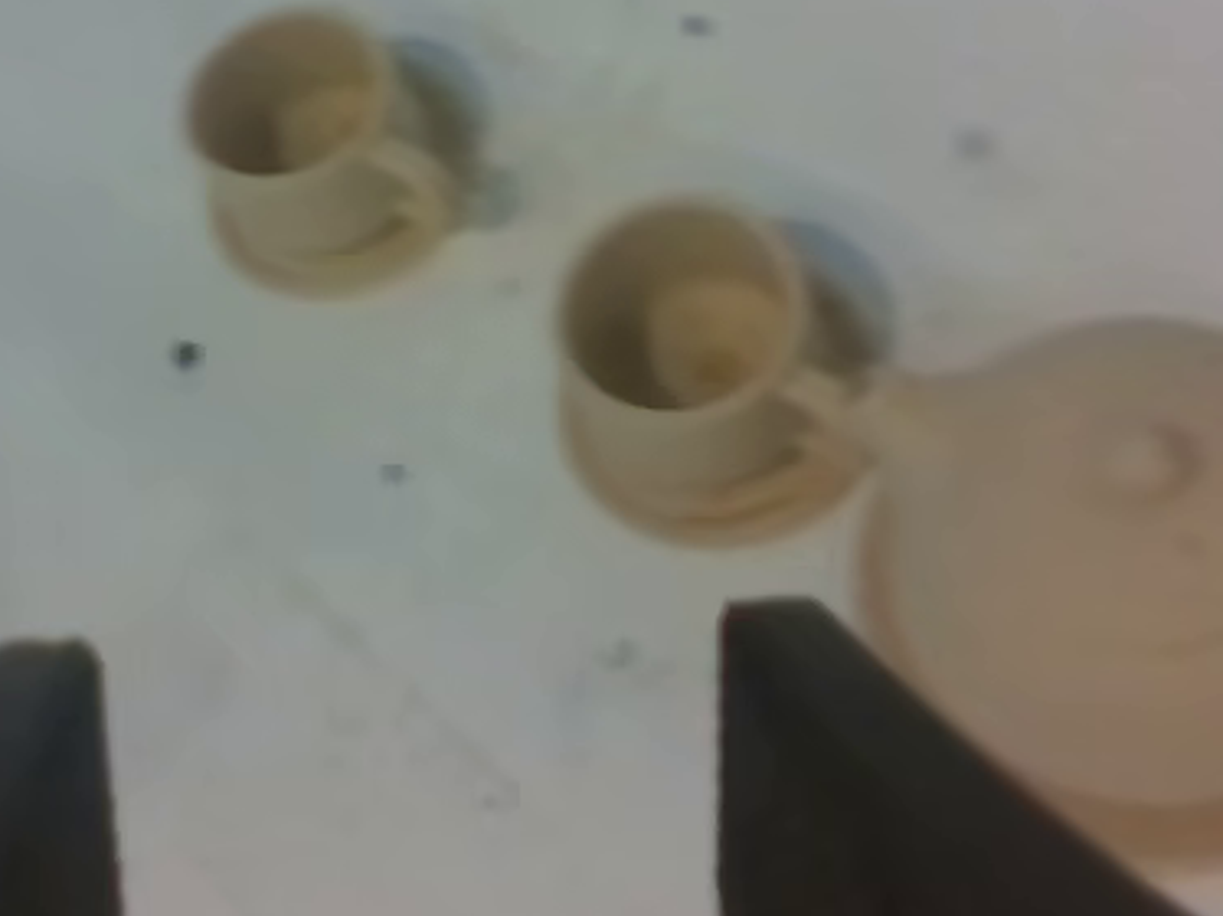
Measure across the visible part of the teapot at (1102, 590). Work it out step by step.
True size ~ 8.4 cm
Edges: (1102, 325), (1102, 799)
Size in the image = 799 - 325 = 474 px
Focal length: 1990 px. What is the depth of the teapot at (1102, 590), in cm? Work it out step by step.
Depth = focal length * true size / size in the image = 1990 * 8.4 / 474 = 35.3 cm
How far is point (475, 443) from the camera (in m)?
0.466
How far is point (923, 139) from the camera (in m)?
0.466
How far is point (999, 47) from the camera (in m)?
0.472
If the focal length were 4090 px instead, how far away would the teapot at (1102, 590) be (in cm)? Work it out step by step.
Depth = focal length * true size / size in the image = 4090 * 8.4 / 474 = 72.5 cm
